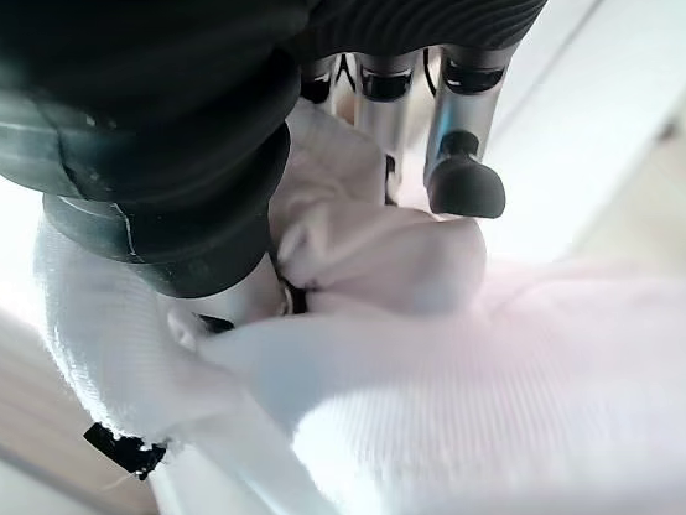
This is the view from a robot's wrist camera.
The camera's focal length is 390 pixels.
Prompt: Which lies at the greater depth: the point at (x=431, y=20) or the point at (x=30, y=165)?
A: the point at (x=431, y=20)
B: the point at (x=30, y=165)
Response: A

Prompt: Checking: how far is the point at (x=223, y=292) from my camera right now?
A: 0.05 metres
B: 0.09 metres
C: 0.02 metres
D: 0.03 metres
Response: B

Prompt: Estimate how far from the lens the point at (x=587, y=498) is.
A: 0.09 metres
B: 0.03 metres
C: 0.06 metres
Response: A

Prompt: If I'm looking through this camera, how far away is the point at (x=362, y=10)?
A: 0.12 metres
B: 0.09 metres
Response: B

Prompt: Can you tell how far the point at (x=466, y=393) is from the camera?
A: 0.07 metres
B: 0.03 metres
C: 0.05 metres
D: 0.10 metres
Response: D

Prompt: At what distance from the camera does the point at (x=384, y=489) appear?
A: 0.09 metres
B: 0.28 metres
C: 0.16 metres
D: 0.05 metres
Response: A

